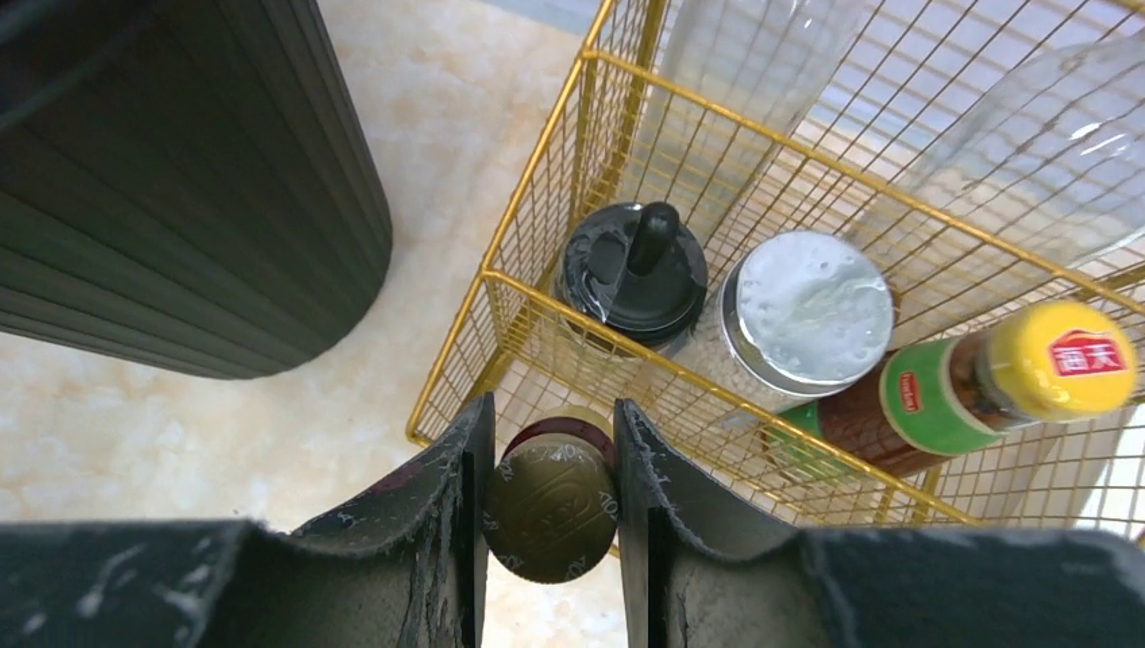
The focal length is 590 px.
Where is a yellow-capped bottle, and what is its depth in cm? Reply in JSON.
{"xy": [1043, 370], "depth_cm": 15.3}
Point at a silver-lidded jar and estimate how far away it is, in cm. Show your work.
Location: (797, 320)
Edge pixels: (754, 403), (844, 241)
Size in the image = √((844 - 754)² + (403 - 241)²) = 185 px
Real size ≈ 6.6 cm
Depth = focal length · real size / size in the image = 590 · 6.6 / 185 = 21.0 cm
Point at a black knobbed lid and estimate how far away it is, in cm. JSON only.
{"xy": [633, 269], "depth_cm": 23.0}
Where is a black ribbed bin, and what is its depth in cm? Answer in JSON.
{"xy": [196, 235], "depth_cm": 20.4}
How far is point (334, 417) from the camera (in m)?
0.362
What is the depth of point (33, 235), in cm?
16.0
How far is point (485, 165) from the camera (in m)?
0.418
